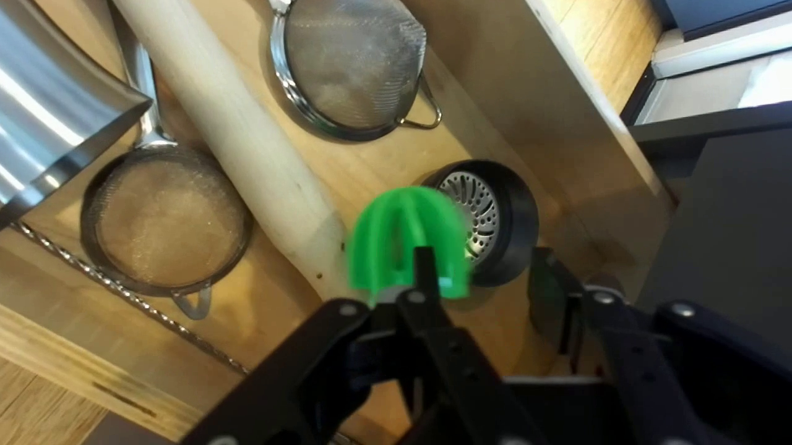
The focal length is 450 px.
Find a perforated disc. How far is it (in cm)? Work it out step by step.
Position in the image: (486, 216)
Edge pixels: (458, 172), (491, 250)
Span in pixels = √((491 − 458)² + (250 − 172)²) = 85 px
Actual span ≈ 5.9 cm
Depth = focal length × actual span / span in pixels = 450 × 5.9 / 85 = 31.2 cm
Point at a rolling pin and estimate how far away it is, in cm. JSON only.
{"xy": [248, 130], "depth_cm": 21.1}
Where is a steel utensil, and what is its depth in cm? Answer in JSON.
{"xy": [55, 105], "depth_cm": 14.4}
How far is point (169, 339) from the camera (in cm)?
22.0
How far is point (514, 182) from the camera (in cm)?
30.7
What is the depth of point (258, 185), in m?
0.216
